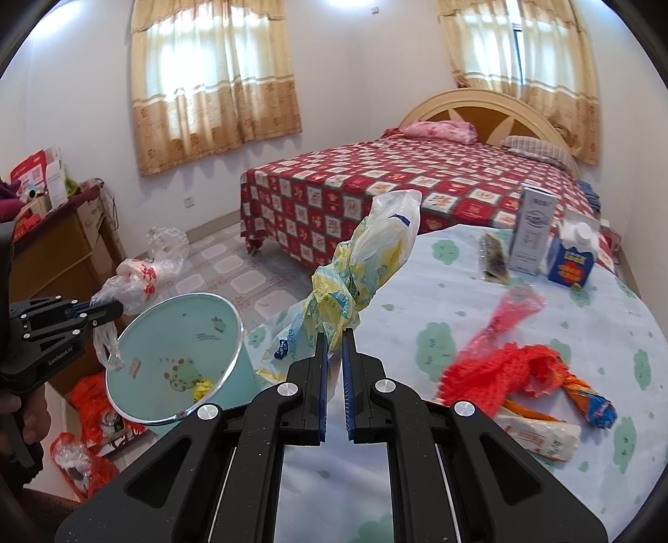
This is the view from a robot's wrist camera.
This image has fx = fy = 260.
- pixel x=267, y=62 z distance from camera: 1.73 metres
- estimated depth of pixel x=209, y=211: 2.06 metres
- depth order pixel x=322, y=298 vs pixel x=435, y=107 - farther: pixel x=435, y=107
